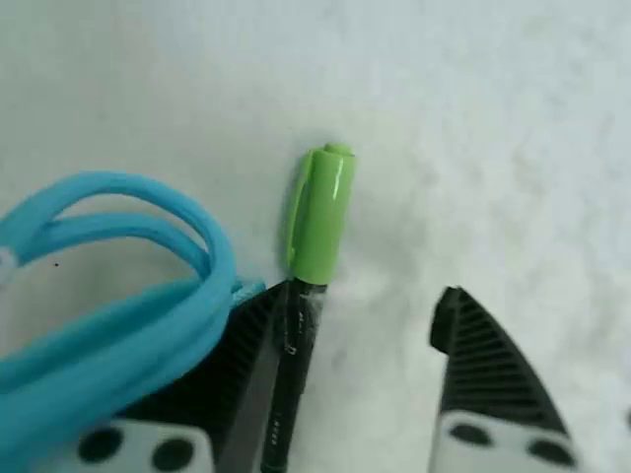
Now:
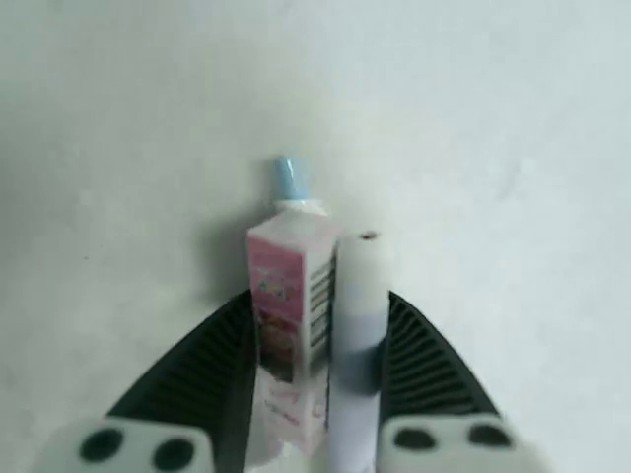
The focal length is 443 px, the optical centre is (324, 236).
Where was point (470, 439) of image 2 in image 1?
on the gripper
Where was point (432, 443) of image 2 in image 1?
on the gripper
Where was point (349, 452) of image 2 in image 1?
out of view
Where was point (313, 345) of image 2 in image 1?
out of view
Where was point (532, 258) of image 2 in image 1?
out of view
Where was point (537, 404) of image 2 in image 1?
out of view
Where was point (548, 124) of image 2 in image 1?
out of view
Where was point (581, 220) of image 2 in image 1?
out of view
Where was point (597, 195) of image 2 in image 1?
out of view
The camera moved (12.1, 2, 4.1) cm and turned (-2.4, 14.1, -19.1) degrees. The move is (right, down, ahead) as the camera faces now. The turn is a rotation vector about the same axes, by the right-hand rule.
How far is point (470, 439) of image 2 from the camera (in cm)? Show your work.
Same point in image 1: it moves with the camera, so can't triangulate
Depth ≈ 7.7 cm
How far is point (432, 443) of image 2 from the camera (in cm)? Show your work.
Same point in image 1: it moves with the camera, so can't triangulate
Depth ≈ 7.6 cm
